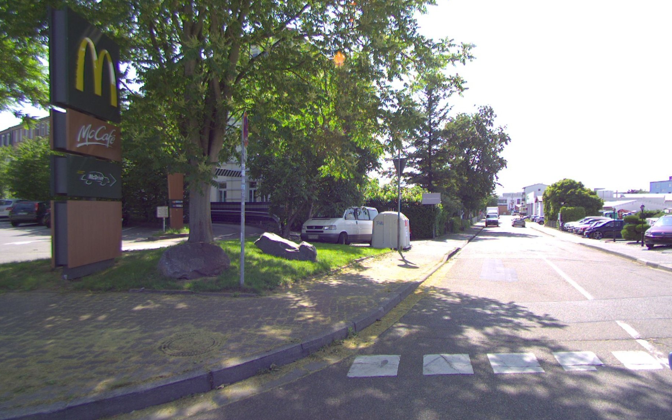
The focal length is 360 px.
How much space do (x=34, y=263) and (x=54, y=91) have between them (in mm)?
3056

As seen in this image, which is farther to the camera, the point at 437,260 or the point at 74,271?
the point at 437,260

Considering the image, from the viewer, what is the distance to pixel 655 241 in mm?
18578

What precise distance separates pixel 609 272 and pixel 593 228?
24.5 metres

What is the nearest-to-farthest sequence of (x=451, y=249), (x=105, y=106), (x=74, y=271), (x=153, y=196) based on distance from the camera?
(x=74, y=271), (x=105, y=106), (x=451, y=249), (x=153, y=196)

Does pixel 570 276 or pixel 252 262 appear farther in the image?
pixel 570 276

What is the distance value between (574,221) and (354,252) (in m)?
35.6

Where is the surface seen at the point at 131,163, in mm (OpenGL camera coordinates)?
(-10948, 2390, -19274)

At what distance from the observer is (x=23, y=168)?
2982 cm

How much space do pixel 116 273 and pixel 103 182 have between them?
1783 mm

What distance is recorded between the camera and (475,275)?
9.13 metres

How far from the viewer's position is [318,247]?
10818mm

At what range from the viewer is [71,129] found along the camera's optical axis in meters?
6.06

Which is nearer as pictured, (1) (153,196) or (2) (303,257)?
(2) (303,257)

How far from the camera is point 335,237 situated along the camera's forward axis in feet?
48.6

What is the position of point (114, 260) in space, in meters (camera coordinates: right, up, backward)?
(-4.56, -0.99, -7.41)

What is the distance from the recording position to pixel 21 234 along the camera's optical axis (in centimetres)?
1554

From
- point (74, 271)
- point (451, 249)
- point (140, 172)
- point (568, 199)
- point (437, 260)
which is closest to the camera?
point (74, 271)

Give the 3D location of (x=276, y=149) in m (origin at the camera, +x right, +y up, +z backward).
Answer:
(-1.60, 1.55, -9.67)

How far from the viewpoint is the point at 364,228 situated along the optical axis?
16716 mm

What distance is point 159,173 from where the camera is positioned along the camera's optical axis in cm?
1978

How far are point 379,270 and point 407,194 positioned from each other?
16.7 metres

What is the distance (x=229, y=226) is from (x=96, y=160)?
527 inches
